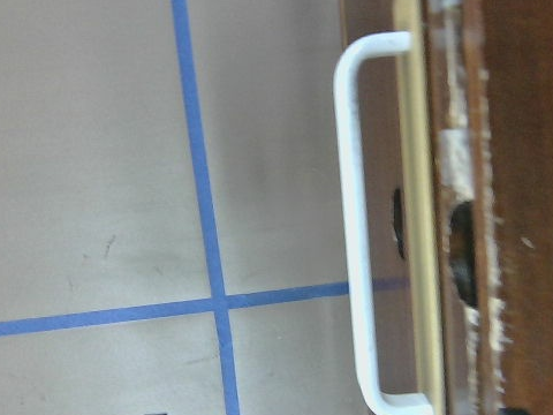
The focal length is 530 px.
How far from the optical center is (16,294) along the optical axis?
373 mm

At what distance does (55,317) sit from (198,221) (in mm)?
121

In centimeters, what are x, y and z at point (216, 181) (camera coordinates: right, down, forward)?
(-4.2, -1.8, 37.5)

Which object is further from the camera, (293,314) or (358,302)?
(293,314)

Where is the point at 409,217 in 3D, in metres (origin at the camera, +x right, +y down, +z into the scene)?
(0.059, 0.004, 0.236)

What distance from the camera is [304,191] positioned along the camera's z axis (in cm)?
38.0

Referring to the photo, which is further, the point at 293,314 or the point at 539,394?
the point at 293,314

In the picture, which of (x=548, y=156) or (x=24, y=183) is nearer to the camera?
(x=548, y=156)

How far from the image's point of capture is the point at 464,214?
0.192 meters

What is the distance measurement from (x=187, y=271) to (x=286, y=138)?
117 millimetres

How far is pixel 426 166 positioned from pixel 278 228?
18.2 cm

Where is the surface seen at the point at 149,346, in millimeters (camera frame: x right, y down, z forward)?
(-92, 100, 383)

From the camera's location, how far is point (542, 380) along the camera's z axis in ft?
0.583

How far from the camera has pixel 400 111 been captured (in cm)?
23.8

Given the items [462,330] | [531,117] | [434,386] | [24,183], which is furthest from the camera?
[24,183]

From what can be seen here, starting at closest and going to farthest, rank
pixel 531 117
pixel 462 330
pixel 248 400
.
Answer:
pixel 531 117
pixel 462 330
pixel 248 400

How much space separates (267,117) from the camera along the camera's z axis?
0.373m

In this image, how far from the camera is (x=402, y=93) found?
22.9 cm

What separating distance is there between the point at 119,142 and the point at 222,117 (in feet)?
0.237

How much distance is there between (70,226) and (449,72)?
0.280 metres

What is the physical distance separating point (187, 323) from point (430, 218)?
8.89 inches

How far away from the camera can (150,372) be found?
385 millimetres

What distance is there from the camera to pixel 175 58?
0.365 metres
